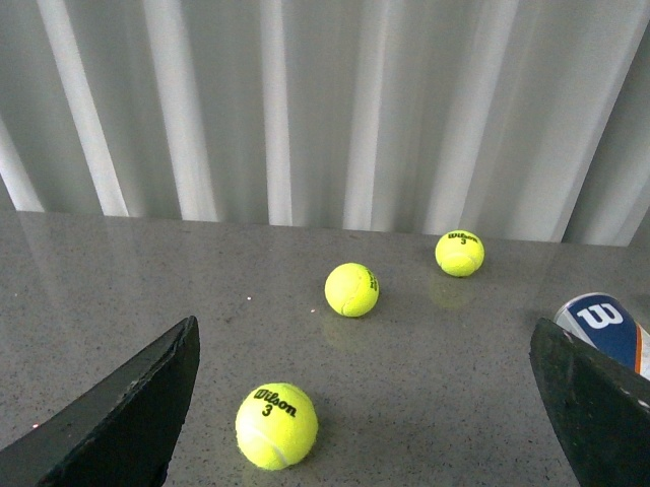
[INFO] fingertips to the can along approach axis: 21.1 centimetres
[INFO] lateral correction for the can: 24.0 centimetres right
